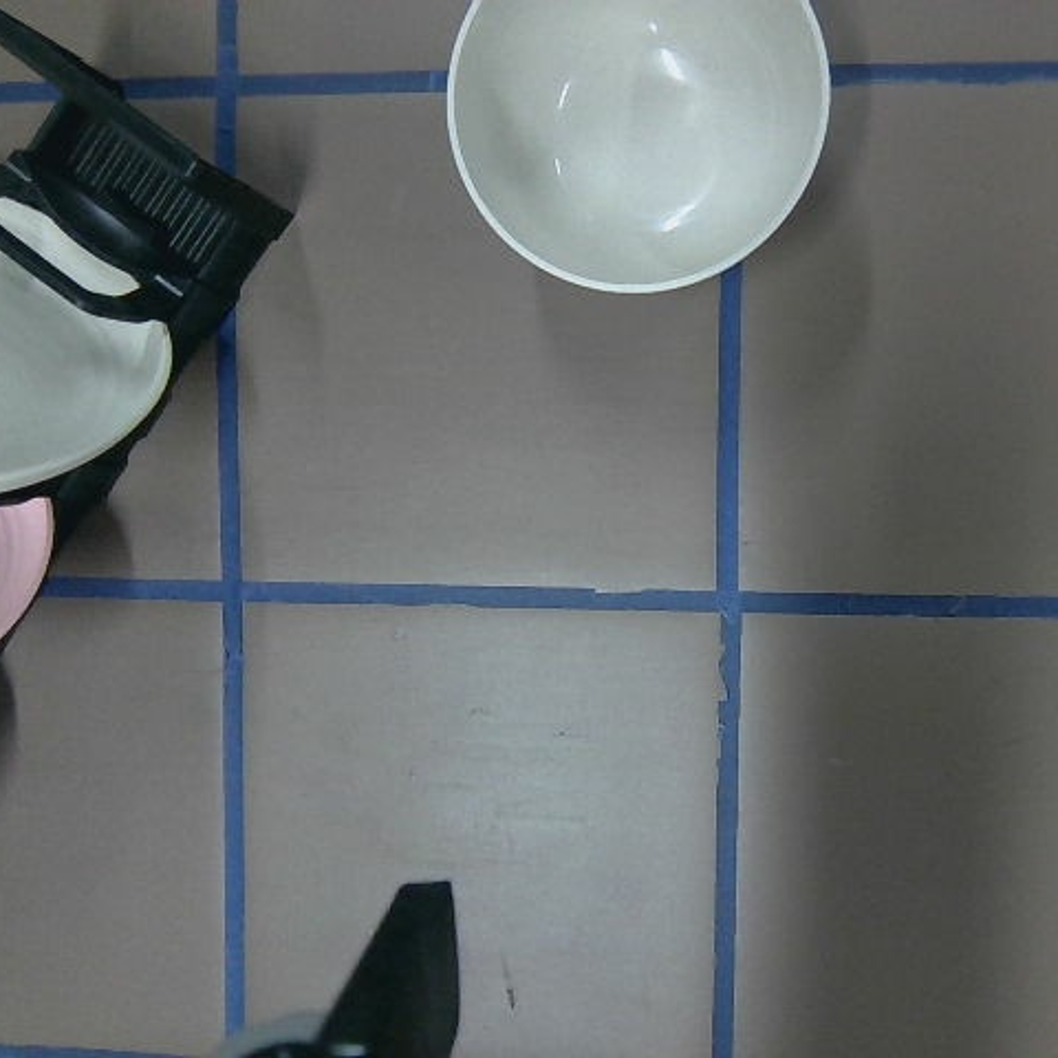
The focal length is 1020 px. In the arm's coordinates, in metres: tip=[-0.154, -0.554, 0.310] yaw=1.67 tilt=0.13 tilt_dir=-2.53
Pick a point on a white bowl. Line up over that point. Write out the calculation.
White bowl: at (640, 137)
Going straight down, the gripper lands at: (758, 653)
Error right in the image ~ -0.047 m
Error up in the image ~ 0.233 m
Image right, in the arm's axes = (cos(yaw), sin(yaw)) = (cos(1.67), sin(1.67)) = (-0.099, 0.995)
Image up, in the arm's axes = (-sin(yaw), cos(yaw)) = (-0.995, -0.099)
Move = error right * image right + error up * image up = -0.047 * (-0.099, 0.995) + 0.233 * (-0.995, -0.099) = (-0.227, -0.070) m
Target = tip + move = (-0.154, -0.554) + (-0.227, -0.070) = (-0.381, -0.624) m
Distance to move = sqrt((-0.227)**2 + (-0.070)**2) = 0.238 m
Lined up before the move (within 0.02 m)? 0.238 >= 0.02, so no
